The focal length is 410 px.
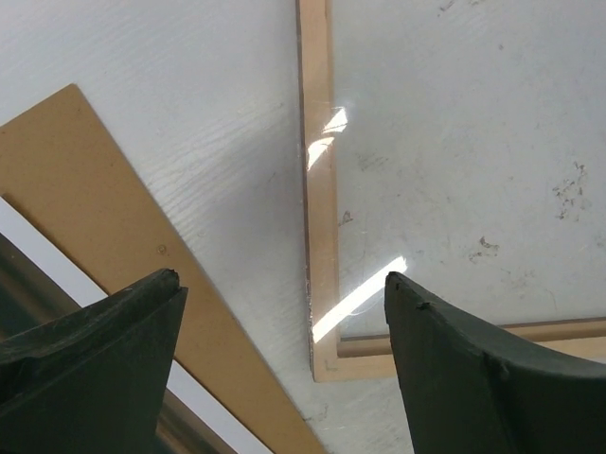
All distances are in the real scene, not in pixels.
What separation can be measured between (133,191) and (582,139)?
0.939ft

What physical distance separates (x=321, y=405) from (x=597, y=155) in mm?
247

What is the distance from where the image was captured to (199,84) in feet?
0.781

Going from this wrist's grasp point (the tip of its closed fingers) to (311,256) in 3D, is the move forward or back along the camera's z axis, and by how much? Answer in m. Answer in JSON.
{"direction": "forward", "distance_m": 0.091}

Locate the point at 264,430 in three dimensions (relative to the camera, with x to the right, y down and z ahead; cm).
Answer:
(-2.5, 13.5, 26.7)

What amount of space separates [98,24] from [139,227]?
0.384 feet

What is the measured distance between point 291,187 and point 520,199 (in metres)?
0.151

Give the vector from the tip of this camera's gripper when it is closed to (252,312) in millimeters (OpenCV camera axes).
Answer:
(-24, 36, 110)

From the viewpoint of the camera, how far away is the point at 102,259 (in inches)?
9.46

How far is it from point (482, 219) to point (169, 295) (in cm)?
21.2

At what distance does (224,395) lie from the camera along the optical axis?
260 millimetres

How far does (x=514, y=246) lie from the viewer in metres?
0.273

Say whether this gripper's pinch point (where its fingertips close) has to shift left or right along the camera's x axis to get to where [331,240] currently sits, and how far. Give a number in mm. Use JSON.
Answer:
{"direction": "right", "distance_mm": 25}

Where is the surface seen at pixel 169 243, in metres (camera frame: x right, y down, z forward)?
(-0.081, 0.010, 0.245)

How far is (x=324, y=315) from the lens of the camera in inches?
9.68

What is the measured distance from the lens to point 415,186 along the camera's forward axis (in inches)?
10.26

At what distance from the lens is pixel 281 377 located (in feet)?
0.875

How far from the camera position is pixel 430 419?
0.318ft

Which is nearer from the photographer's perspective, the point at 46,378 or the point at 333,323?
the point at 46,378

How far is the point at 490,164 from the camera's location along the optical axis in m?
0.264

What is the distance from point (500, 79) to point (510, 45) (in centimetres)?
2.1

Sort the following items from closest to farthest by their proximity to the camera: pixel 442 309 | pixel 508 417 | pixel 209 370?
pixel 508 417
pixel 442 309
pixel 209 370

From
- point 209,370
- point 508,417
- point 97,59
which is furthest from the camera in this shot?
point 209,370

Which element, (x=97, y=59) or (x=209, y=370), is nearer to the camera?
(x=97, y=59)

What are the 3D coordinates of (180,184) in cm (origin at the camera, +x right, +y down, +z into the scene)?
(-7.3, -2.5, 24.4)

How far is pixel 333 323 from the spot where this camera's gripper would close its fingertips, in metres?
0.109

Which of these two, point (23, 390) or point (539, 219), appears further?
point (539, 219)
